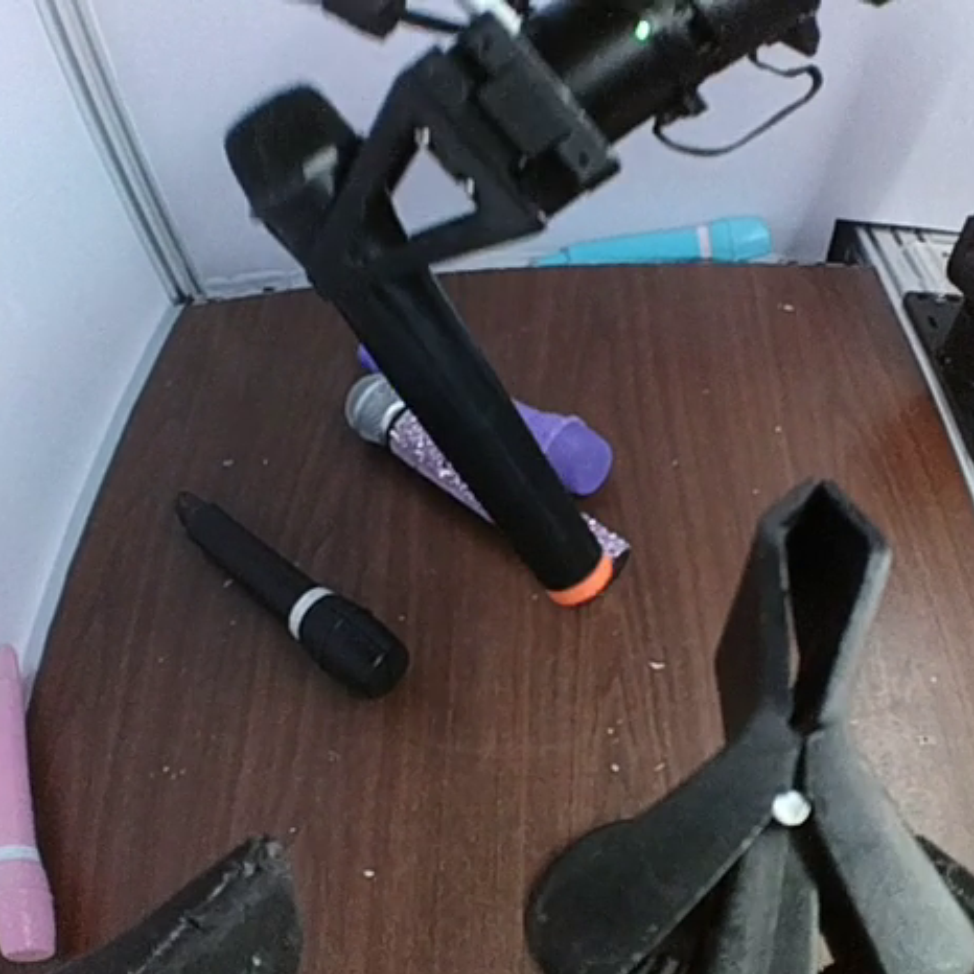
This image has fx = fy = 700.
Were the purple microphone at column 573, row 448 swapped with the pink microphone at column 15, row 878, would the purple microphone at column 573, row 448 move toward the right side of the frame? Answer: no
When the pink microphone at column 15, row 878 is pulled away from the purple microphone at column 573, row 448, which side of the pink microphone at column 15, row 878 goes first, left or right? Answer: left
